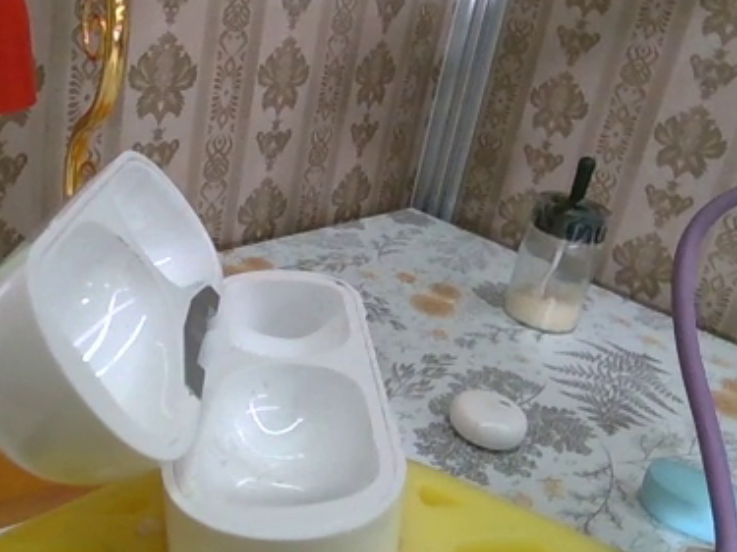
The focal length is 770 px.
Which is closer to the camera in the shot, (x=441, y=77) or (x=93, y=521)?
(x=93, y=521)

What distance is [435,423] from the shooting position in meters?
0.521

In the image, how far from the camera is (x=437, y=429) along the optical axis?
51.4 centimetres

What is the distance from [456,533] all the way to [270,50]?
2.136 feet

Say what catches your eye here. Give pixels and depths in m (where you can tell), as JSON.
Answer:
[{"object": "blue case", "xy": [698, 497]}, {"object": "white charging case", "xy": [276, 442], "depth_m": 0.068}, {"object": "white pebble case", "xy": [492, 421], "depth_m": 0.503}]

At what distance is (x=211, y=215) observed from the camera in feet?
2.287

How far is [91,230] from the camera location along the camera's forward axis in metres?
0.071

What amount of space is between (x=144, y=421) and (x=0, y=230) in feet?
1.751

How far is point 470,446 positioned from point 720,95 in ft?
1.554

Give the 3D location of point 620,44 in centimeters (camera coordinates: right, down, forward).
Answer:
(25.9, -24.2, 81.5)

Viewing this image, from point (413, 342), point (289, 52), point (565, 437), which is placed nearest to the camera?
point (565, 437)

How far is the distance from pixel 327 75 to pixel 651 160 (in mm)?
346

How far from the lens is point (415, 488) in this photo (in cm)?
8.1

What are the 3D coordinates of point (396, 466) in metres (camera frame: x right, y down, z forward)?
(0.002, 0.016, 0.067)

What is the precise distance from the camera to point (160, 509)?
75 mm

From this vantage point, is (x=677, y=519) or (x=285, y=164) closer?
(x=677, y=519)

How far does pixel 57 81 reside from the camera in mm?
520

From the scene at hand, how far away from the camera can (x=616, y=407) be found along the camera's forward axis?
0.594 meters
